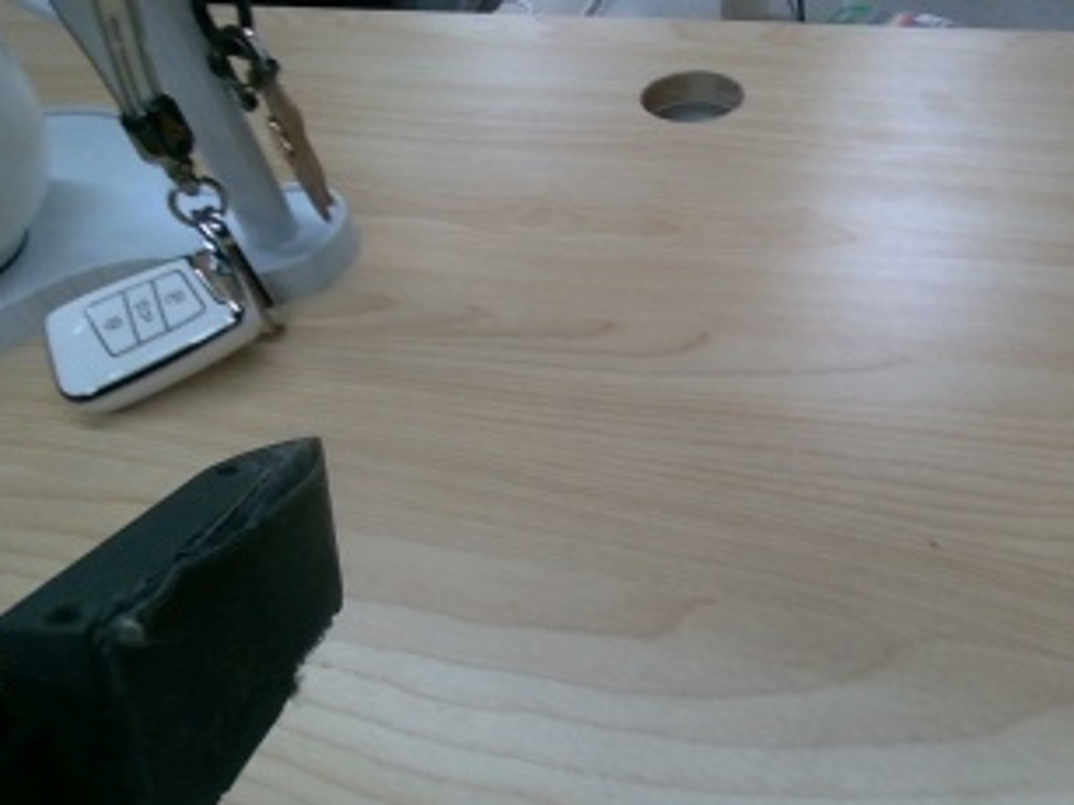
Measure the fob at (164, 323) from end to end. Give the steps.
Real span ≈ 6.5 cm
Endpoints: (53, 373), (238, 291)
Span in the image = √((238 − 53)² + (373 − 291)²) = 202 px
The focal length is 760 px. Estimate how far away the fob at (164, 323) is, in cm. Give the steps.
Depth = focal length × real span ÷ span in the image = 760 × 6.5 ÷ 202 = 24.5 cm
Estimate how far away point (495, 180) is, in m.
0.328
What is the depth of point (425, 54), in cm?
41.3
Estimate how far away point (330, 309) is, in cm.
28.1
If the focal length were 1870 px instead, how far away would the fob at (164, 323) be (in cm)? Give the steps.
Depth = focal length × real span ÷ span in the image = 1870 × 6.5 ÷ 202 = 60.2 cm
